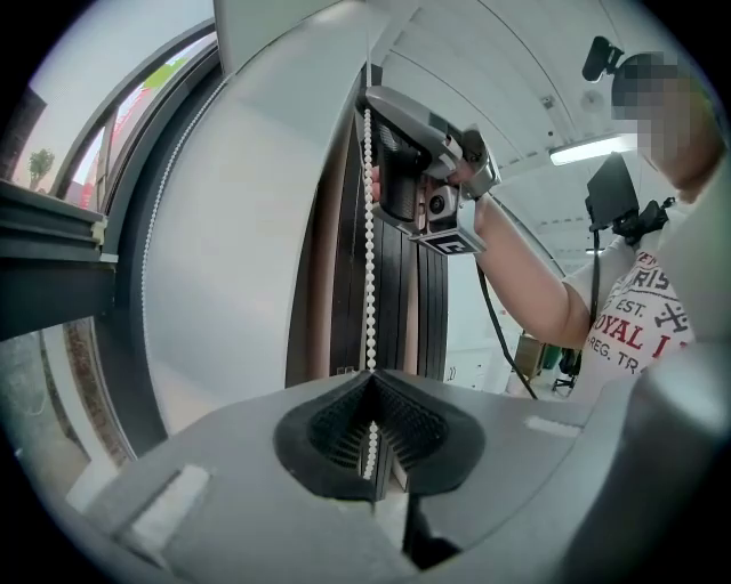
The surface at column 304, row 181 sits 0.245 m from the camera.
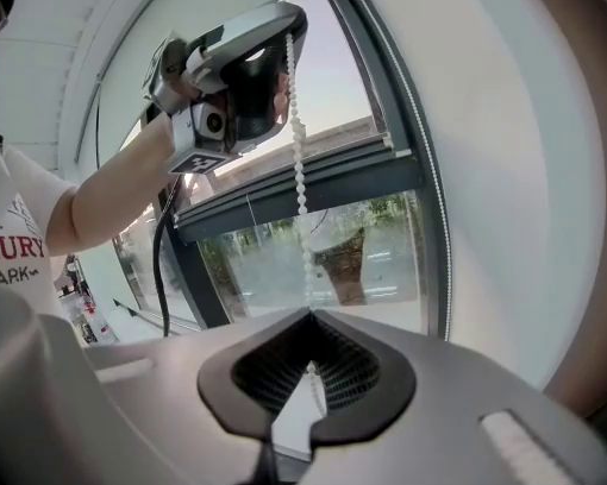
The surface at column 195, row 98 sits 0.124 m from the camera.
